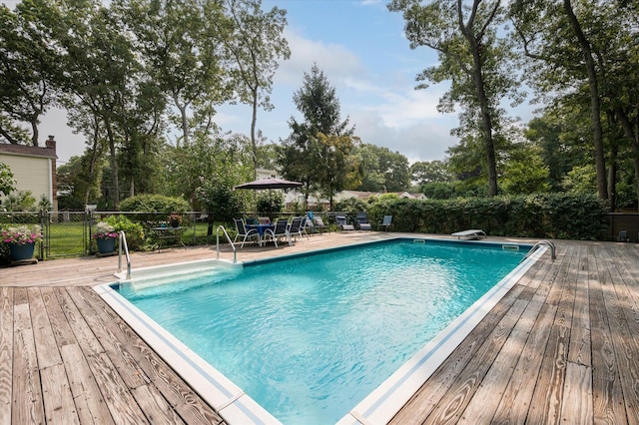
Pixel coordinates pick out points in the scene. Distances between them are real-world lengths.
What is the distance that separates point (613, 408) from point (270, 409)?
2.18 meters

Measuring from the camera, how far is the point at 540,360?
7.23ft

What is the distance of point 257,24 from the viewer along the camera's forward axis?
58.1 feet

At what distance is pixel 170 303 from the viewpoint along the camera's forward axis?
4.48 metres

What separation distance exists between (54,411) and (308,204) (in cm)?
1562

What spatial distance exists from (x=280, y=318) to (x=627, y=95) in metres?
17.3

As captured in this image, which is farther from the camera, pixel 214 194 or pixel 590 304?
pixel 214 194

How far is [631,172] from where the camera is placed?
17.7m

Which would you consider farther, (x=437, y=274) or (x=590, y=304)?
(x=437, y=274)

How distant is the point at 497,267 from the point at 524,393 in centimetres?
604

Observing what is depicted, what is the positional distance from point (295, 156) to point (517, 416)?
19686mm

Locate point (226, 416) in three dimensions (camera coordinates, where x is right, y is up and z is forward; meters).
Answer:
(-0.53, -1.16, 1.68)

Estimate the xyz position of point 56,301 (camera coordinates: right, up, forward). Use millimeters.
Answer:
(-3284, -1115, 3670)

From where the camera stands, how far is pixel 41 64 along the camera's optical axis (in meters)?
18.4

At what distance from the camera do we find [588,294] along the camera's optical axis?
12.8 feet

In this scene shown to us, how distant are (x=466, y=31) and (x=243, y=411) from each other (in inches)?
665

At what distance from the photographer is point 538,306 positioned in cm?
345

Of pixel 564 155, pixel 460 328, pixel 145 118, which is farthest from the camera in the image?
pixel 145 118

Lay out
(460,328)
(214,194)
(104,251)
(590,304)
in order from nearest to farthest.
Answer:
1. (460,328)
2. (590,304)
3. (104,251)
4. (214,194)

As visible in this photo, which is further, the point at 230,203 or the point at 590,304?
the point at 230,203

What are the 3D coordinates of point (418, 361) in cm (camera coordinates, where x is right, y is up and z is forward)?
(74, -111, 219)

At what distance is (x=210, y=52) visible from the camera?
1945 cm

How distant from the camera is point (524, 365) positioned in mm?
2139
